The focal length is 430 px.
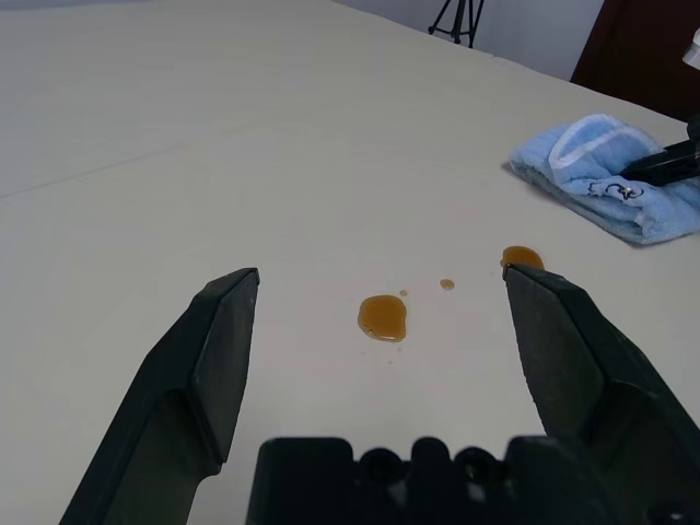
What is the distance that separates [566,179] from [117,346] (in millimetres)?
393

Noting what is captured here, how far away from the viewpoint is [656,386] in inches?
2.87

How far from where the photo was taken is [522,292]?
0.369ft

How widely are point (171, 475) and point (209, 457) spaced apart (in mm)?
11

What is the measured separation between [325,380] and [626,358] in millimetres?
188

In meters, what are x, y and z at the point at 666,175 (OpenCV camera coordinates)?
(0.290, -0.081, 0.394)

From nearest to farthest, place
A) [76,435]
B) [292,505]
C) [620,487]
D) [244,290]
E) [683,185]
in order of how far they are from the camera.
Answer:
[292,505], [620,487], [244,290], [76,435], [683,185]

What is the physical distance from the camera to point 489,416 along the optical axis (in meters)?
0.24

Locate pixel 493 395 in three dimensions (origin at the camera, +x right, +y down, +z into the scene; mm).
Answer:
(84, 77, 252)

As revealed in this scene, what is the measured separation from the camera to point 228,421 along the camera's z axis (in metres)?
0.09

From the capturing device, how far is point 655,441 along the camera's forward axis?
0.228 feet

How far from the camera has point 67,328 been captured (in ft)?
0.82

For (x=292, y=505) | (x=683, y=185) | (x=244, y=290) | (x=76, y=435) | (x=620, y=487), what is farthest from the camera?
(x=683, y=185)

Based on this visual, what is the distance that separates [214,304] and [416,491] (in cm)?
6.0

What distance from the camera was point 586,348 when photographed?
0.08 meters

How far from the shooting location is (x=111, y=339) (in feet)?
0.82

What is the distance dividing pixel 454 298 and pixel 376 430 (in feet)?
0.39

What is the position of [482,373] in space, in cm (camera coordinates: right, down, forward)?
(8.1, 6.7, 26.3)

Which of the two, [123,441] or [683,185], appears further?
[683,185]

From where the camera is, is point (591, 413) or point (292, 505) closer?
point (292, 505)

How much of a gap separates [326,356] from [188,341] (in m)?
0.18

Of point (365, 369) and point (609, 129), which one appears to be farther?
point (609, 129)

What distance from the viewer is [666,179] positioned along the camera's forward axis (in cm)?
39.5
